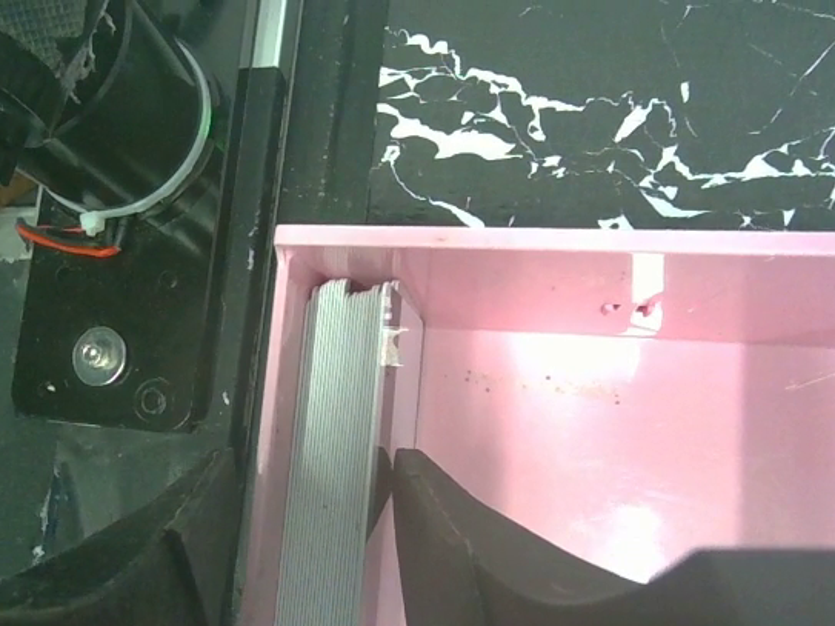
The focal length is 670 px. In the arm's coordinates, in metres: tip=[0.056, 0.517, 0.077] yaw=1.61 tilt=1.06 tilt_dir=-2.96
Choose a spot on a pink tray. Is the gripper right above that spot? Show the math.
Pink tray: pixel (697, 388)
Spot straight below the gripper: (285, 454)
Error right in the image ~ 0.101 m
Error up in the image ~ 0.018 m
Image right, in the arm's axes = (cos(yaw), sin(yaw)) = (cos(1.61), sin(1.61)) = (-0.039, 0.999)
Image up, in the arm's axes = (-sin(yaw), cos(yaw)) = (-0.999, -0.039)
Move = error right * image right + error up * image up = 0.101 * (-0.039, 0.999) + 0.018 * (-0.999, -0.039) = (-0.022, 0.100) m
New position = tip + move = (0.056, 0.517) + (-0.022, 0.100) = (0.034, 0.617) m
Length of the move = sqrt((-0.022)**2 + 0.100**2) = 0.102 m
Lined up (within 0.02 m)? 0.102 >= 0.02, so no
